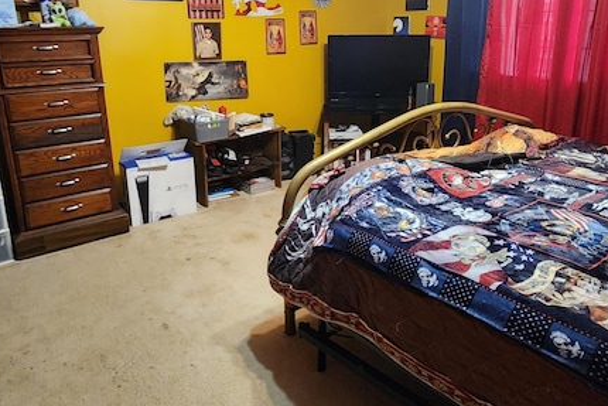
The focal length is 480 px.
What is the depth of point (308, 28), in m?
4.12
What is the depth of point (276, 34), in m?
3.94
